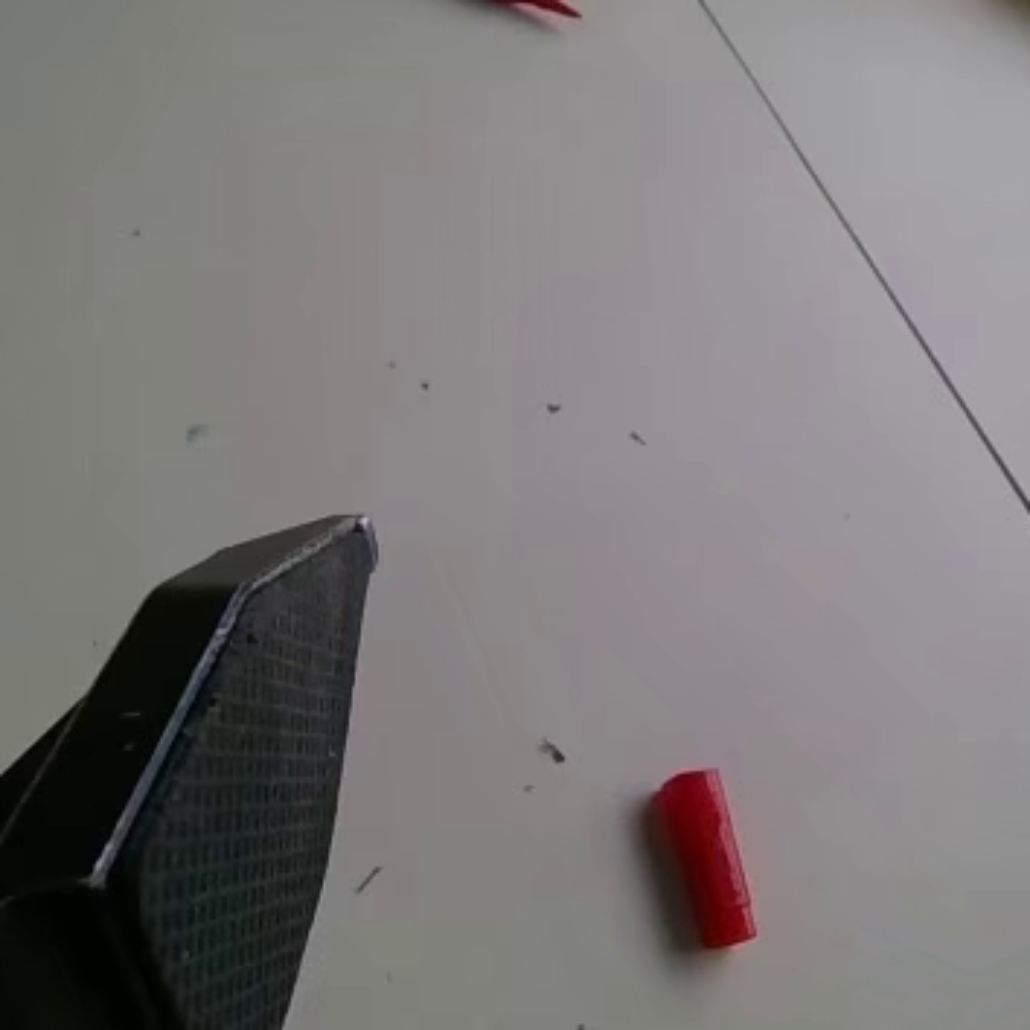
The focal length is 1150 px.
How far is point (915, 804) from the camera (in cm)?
24.2
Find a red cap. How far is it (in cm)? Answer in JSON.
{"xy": [693, 804], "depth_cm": 22.0}
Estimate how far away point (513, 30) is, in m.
0.341
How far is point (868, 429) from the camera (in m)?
0.304
